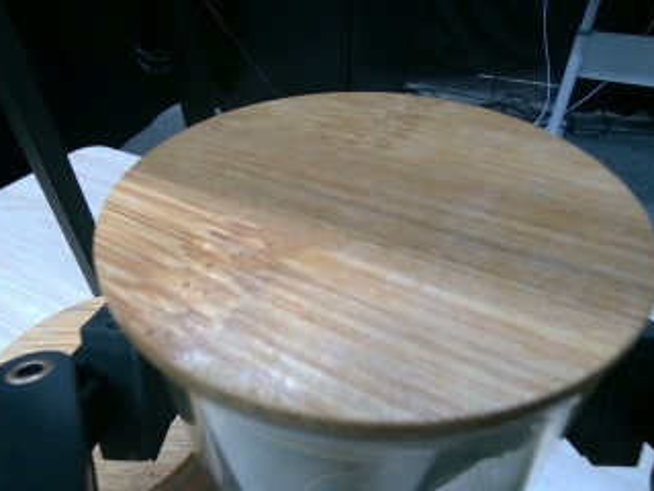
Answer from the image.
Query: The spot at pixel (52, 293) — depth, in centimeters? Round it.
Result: About 28 centimeters.
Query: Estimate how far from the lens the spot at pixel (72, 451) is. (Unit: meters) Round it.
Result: About 0.05 meters.
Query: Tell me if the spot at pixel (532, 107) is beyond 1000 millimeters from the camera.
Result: Yes.
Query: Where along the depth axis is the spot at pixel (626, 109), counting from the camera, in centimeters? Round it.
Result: About 179 centimeters.
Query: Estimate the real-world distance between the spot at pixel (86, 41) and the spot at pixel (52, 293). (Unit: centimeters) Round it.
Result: About 120 centimeters.
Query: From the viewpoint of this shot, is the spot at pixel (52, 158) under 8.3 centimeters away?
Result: No.
